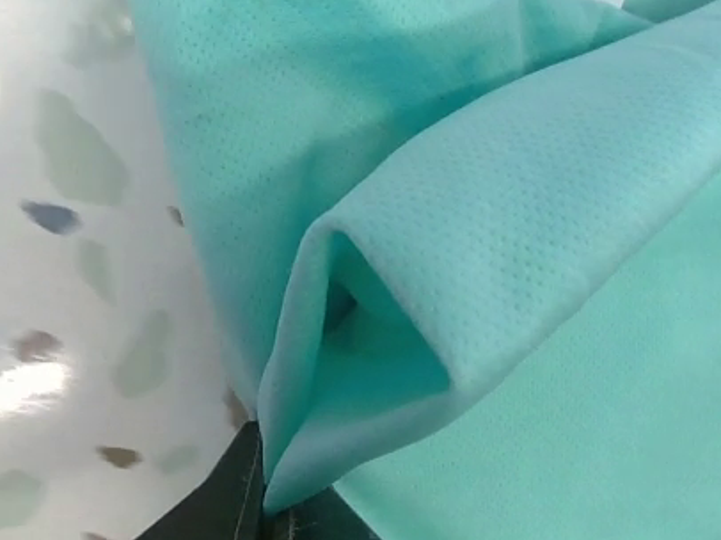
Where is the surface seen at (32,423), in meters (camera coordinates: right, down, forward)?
(-0.081, 0.038, 0.162)

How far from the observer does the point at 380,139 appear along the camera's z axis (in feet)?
0.543

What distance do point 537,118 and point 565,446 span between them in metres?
0.108

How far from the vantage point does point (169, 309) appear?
0.165 metres

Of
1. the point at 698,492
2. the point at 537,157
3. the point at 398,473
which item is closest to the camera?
the point at 537,157

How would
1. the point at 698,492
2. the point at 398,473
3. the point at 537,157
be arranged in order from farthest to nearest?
1. the point at 698,492
2. the point at 398,473
3. the point at 537,157

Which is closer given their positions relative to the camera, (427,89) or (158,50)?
(158,50)

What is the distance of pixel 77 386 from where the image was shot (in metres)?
0.163

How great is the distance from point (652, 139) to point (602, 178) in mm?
17

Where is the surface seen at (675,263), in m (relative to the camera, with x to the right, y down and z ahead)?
(0.088, -0.001, 0.199)

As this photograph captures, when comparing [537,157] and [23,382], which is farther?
[23,382]

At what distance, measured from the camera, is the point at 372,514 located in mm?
188

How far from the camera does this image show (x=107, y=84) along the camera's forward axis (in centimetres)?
15.0

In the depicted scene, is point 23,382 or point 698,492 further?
point 698,492

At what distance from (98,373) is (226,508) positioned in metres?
0.086

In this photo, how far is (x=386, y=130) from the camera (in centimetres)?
16.6

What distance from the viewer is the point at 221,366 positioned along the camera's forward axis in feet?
0.566

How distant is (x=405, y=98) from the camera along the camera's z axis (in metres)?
0.167

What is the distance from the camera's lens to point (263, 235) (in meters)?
0.159

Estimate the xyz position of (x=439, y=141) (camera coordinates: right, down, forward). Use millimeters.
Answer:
(15, -25, 139)

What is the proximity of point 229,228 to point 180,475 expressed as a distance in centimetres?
6.8

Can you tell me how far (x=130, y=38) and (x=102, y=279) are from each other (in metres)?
0.054

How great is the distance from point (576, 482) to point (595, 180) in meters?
0.116
